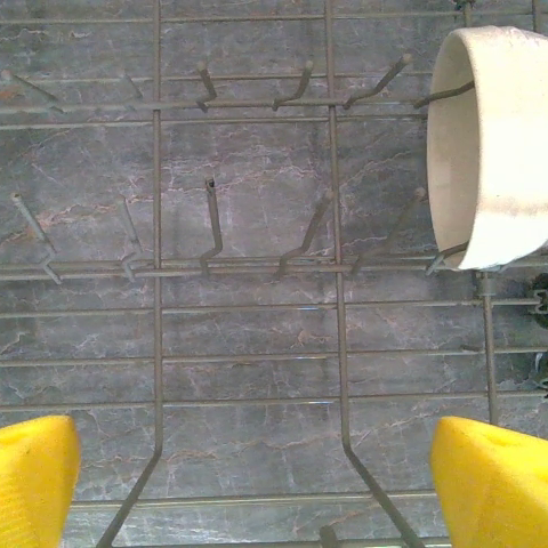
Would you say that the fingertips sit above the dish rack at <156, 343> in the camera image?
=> No.
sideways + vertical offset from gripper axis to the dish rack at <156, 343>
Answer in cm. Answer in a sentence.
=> To line the gripper up with the dish rack at <156, 343> in its own frame, it should move 6.0 centimeters to the left and 8.6 centimeters down.
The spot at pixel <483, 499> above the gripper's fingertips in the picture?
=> No.
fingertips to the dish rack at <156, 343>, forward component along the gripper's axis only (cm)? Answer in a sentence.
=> The fingertips would draw level with the dish rack at <156, 343> after a forward move of 15.6 centimeters.
